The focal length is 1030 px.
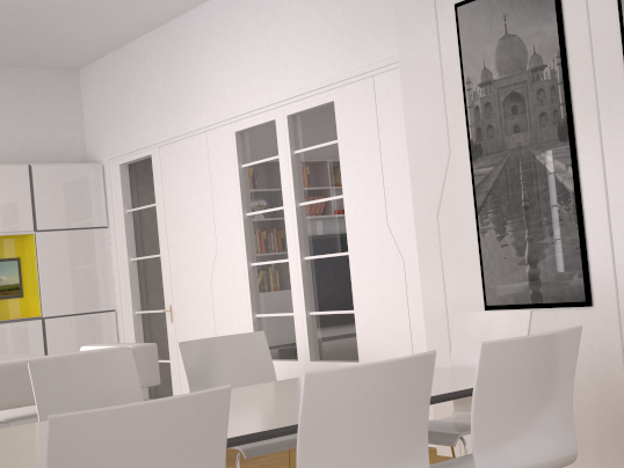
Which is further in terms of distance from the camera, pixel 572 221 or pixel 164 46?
pixel 164 46

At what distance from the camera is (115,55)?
10.0 meters

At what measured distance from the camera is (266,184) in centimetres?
807

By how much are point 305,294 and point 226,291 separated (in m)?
1.12

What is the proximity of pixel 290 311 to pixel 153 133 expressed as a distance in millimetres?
2543

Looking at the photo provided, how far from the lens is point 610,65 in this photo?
503cm

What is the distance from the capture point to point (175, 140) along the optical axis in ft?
29.9

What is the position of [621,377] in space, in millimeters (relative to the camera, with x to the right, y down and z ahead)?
(1552, 720, 5083)

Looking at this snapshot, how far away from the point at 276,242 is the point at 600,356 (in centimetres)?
335

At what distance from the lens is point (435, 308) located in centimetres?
620

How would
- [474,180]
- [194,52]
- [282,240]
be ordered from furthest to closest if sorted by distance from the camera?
[194,52] > [282,240] > [474,180]

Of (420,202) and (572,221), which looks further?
(420,202)

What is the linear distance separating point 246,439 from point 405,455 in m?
0.49

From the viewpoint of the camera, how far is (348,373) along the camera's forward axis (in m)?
2.81

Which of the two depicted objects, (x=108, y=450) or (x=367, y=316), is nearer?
(x=108, y=450)

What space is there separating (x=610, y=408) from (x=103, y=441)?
3.40m

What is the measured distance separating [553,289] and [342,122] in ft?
7.56

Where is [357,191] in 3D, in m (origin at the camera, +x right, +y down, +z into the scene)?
(0.32, -0.29, 7.04)

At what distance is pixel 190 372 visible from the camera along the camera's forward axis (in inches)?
189

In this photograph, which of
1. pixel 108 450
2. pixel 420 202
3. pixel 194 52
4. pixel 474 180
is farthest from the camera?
pixel 194 52

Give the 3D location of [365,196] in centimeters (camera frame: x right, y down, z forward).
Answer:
(37, -26, 697)

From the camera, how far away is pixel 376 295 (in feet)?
22.8

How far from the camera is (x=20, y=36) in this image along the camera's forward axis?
921 cm
